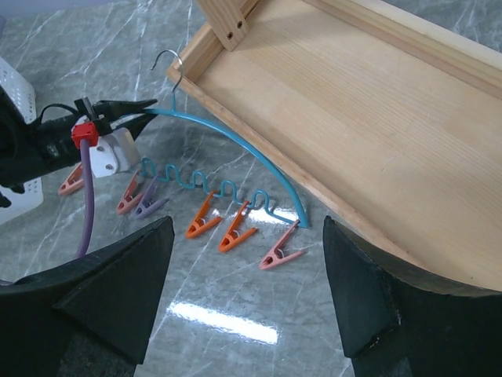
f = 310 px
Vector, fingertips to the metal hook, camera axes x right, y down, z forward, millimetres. -107, -196, 314
